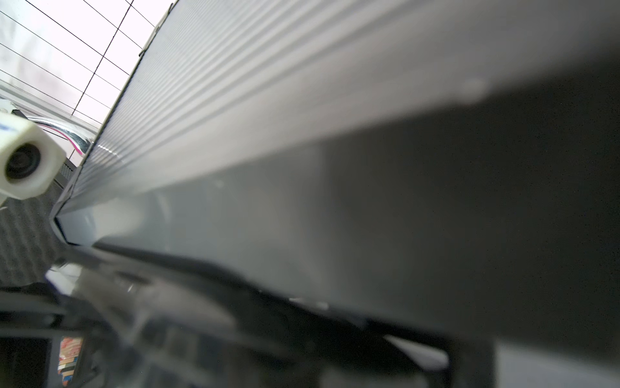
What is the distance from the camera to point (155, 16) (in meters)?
0.410

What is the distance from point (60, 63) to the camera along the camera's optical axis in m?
0.464

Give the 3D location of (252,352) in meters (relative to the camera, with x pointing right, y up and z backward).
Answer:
(-0.018, -0.050, -0.074)

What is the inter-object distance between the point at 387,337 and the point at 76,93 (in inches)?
30.63

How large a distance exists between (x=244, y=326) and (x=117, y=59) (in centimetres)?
61.8

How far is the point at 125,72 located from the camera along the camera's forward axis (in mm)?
484

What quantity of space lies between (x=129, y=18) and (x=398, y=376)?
0.615m

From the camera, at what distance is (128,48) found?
0.448 metres

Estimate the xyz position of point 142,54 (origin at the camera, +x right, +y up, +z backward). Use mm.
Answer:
(-309, 252, -413)

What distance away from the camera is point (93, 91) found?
1.696 ft

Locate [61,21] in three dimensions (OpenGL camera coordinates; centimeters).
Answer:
(-45.7, 30.7, -40.8)

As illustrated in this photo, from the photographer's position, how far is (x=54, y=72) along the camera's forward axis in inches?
18.92

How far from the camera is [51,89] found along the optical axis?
510 millimetres

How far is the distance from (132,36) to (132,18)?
30mm

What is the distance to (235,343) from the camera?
70mm

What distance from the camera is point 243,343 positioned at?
71 mm
